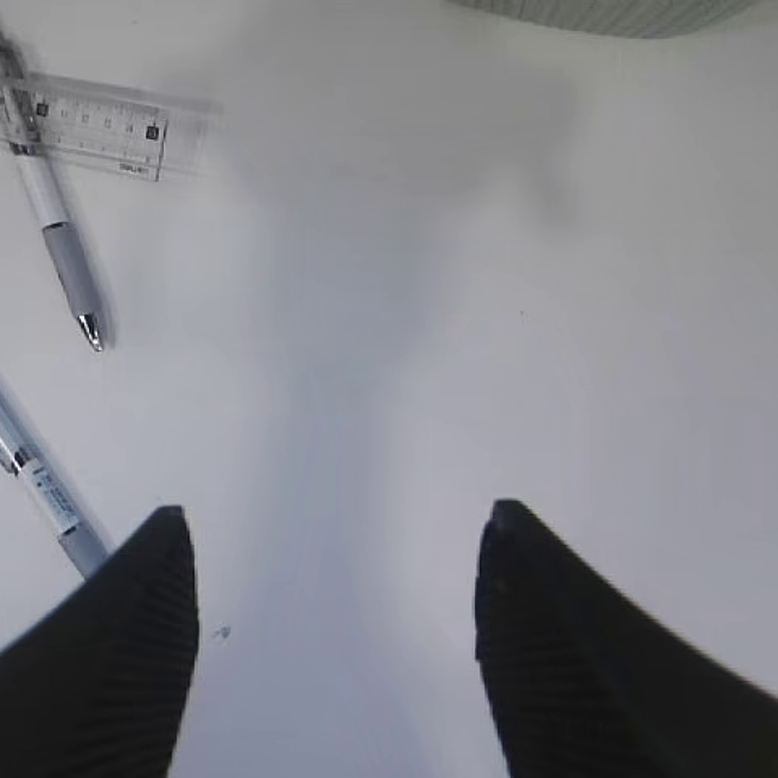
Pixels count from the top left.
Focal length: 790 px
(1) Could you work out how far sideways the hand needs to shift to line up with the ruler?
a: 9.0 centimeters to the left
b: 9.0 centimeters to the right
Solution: a
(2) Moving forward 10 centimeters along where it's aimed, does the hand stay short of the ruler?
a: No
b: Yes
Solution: b
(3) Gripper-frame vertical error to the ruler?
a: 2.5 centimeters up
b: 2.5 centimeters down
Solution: a
